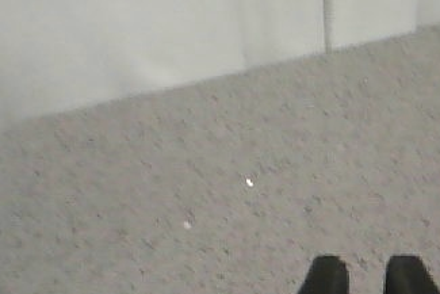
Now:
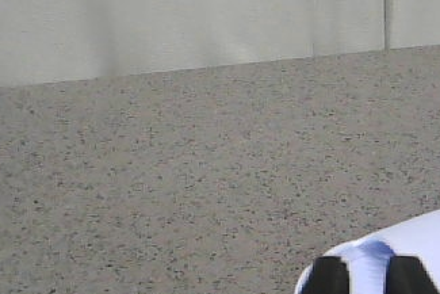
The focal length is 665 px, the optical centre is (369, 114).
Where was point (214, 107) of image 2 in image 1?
[143, 171]
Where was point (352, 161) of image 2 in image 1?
[319, 246]
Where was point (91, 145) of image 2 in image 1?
out of view
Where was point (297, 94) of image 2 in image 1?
[238, 137]
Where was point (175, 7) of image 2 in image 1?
[74, 38]
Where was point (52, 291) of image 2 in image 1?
out of view
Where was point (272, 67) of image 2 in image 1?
[202, 93]
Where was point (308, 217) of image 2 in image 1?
out of view
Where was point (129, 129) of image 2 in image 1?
[42, 221]
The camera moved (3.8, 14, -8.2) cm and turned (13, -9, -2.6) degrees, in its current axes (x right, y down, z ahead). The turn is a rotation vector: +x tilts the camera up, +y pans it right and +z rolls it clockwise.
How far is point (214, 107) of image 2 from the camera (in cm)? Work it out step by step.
In image 1: (143, 171)
Lens distortion: small
Without the rotation = (143, 171) rotated by (-13, 9, 2.6) degrees = (242, 315)
Disparity in y = 315 − 107 = 208 px
Pixels from centre = 315 − 114 = 201 px
Depth = (focal length × move down − pixels from centre × move ahead) / disparity = (665 × 14 − 201 × (-8.2)) / 208 = (9310 − (-1648.2)) / 208 = 10958.2 / 208 = 52.7 cm
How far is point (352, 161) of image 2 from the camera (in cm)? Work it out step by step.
In image 1: (319, 246)
Lens distortion: small
Without the rotation = (319, 246) rotated by (-13, 9, 2.6) degrees = (414, 413)
Disparity in y = 413 − 161 = 252 px
Pixels from centre = 413 − 114 = 299 px
Depth = (focal length × move down − pixels from centre × move ahead) / disparity = (665 × 14 − 299 × (-8.2)) / 252 = (9310 − (-2451.8)) / 252 = 11761.8 / 252 = 46.7 cm
